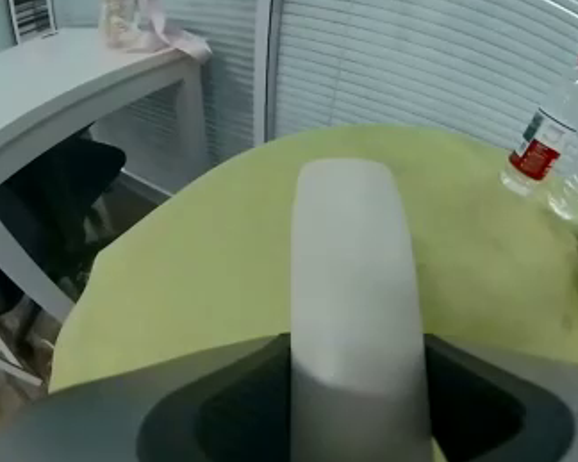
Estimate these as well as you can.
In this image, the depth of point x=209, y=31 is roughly 21.2 inches.
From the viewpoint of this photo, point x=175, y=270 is 8.8 inches away.
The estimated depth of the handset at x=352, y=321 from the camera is 3.4 inches.
